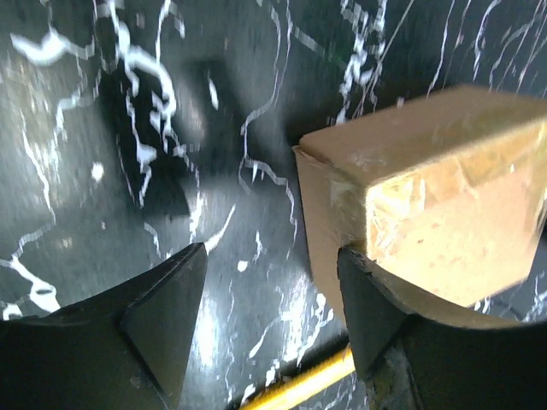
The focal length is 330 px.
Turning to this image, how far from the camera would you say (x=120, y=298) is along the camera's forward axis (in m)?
0.084

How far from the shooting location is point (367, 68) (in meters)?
0.165

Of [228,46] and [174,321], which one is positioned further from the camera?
[228,46]

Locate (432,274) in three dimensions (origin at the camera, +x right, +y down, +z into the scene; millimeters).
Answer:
(75, 32, 158)

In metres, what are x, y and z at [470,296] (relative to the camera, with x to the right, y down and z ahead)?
(0.107, 0.048, 0.180)

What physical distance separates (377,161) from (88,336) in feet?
0.372

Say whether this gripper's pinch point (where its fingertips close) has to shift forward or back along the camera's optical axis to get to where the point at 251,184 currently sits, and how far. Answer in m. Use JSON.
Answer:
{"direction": "forward", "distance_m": 0.021}

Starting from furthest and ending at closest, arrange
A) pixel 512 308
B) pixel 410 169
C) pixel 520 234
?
pixel 512 308
pixel 520 234
pixel 410 169

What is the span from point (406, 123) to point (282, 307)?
13.5 cm

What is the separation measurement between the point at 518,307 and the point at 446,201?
0.309m

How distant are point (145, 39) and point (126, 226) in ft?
0.268

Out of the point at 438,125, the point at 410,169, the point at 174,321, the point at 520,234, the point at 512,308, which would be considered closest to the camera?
the point at 174,321

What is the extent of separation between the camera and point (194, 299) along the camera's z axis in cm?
13.0

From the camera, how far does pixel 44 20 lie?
0.371 feet

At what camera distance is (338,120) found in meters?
0.172

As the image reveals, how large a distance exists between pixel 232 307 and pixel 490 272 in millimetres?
145

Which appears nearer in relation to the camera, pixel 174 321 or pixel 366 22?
pixel 174 321

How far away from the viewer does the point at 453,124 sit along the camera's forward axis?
0.486 ft

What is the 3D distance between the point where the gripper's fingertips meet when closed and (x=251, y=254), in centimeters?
4.3

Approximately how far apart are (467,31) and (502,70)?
0.041 metres

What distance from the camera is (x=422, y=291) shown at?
0.092 m

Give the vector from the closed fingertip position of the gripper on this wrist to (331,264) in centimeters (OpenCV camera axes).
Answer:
(3.2, 1.1, 2.8)

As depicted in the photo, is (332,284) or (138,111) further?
(332,284)

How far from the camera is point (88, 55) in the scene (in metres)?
0.122

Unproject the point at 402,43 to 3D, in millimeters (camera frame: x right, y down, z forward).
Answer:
(64, -83, 166)

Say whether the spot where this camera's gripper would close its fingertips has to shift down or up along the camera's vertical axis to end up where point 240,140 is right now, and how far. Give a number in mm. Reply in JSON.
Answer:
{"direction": "up", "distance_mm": 51}

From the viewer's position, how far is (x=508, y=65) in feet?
0.650
